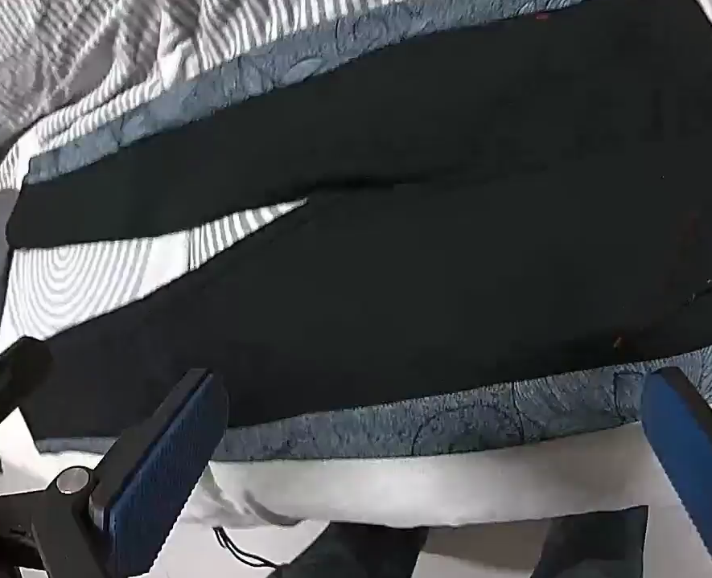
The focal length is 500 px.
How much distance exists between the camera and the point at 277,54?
0.436 metres

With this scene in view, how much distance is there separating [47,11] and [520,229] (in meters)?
0.575

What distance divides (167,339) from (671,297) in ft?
1.382

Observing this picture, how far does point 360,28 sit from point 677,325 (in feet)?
1.176

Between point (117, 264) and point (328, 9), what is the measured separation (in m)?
0.358

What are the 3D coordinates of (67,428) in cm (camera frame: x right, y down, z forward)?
(-34.2, 16.9, 49.6)

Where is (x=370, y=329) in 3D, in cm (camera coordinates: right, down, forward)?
(1.0, 2.9, 35.7)

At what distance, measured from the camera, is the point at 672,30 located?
286 millimetres

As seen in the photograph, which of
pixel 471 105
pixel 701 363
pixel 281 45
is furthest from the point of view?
pixel 281 45

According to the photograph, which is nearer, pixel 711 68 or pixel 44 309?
pixel 711 68

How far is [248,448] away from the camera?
1.344 ft

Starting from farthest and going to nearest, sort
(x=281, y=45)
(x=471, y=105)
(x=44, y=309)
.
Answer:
(x=44, y=309) → (x=281, y=45) → (x=471, y=105)

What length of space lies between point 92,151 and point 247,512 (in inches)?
17.86

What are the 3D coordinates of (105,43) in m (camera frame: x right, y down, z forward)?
(-0.316, -0.280, 0.493)

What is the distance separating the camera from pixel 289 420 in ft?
1.270

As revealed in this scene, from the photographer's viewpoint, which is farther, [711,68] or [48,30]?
[48,30]

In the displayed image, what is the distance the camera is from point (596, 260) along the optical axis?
0.295 metres

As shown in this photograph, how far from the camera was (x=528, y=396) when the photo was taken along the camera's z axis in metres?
0.307

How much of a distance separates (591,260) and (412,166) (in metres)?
0.143

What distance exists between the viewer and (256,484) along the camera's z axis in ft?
1.405

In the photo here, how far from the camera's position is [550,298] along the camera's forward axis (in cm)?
30.5

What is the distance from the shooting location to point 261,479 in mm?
424

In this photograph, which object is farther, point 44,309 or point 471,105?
point 44,309
